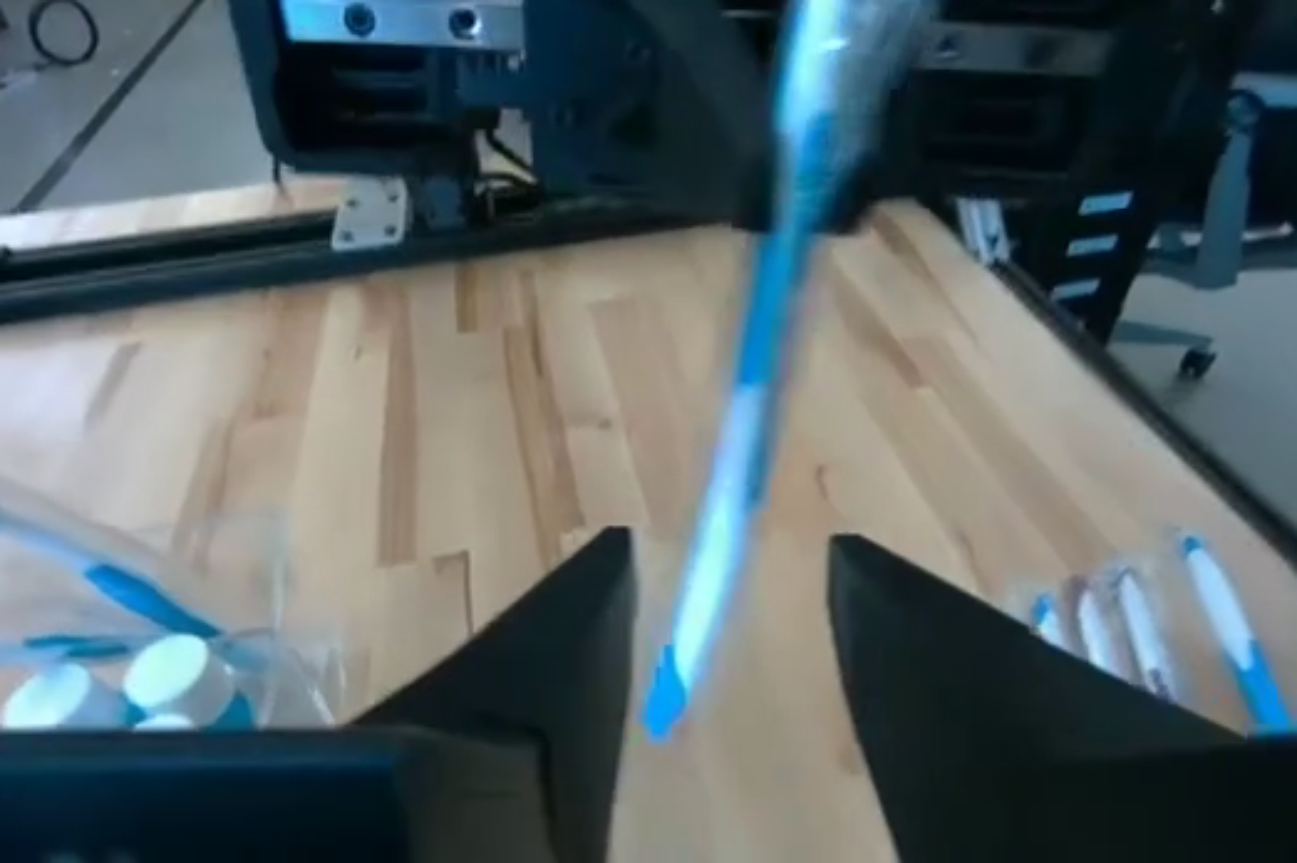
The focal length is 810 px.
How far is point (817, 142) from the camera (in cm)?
10.1
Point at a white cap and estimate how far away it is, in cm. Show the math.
Location: (60, 700)
Edge pixels: (11, 695), (120, 695)
Size in pixels = 120 - 11 = 109 px
Real size ≈ 3.0 cm
Depth = focal length * real size / size in pixels = 810 * 3.0 / 109 = 22.3 cm
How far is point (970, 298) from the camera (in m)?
0.527
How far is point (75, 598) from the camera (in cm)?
24.1
